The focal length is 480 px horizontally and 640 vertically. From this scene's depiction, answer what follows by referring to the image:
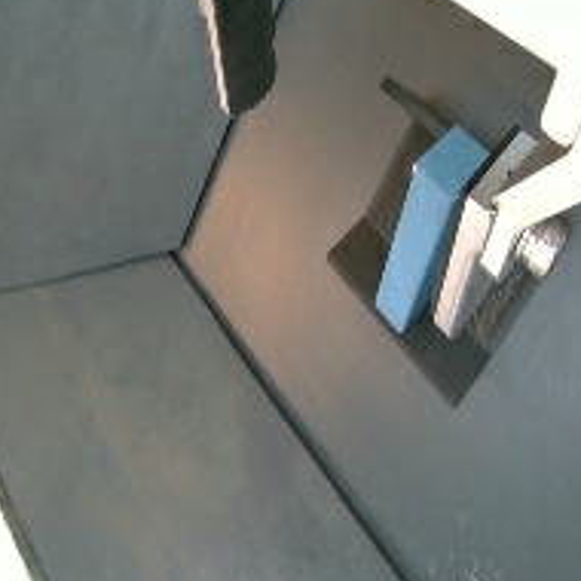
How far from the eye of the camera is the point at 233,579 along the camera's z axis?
14.54 inches

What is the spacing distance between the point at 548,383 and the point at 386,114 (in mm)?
181

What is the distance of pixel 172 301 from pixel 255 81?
1.048ft

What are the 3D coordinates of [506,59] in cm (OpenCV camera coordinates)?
(14.2, -11.4, 30.3)

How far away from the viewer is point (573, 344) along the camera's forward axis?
29.4 centimetres

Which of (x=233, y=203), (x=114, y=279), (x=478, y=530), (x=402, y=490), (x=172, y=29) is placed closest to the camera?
(x=478, y=530)

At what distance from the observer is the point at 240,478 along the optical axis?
396mm

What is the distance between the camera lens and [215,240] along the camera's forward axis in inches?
17.84

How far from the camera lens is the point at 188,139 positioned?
429 mm

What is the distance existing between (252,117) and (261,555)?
27.2 centimetres

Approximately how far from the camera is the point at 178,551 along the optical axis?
1.241 feet

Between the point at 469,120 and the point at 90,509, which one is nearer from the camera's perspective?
the point at 469,120

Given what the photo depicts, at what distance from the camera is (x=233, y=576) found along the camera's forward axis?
37.0cm

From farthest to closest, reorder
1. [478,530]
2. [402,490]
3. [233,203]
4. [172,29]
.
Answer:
1. [233,203]
2. [172,29]
3. [402,490]
4. [478,530]

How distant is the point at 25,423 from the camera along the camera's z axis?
0.422 meters

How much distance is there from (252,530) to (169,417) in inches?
4.01

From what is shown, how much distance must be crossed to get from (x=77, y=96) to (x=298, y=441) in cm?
28.7

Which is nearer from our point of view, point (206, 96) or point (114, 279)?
point (206, 96)

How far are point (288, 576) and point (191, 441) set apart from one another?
115mm

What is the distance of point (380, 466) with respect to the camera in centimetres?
37.6

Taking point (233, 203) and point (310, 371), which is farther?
point (233, 203)

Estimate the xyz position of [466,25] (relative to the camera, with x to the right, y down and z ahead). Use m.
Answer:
(0.120, -0.136, 0.315)

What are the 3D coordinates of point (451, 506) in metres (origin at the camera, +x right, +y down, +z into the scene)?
(0.118, 0.119, 0.347)
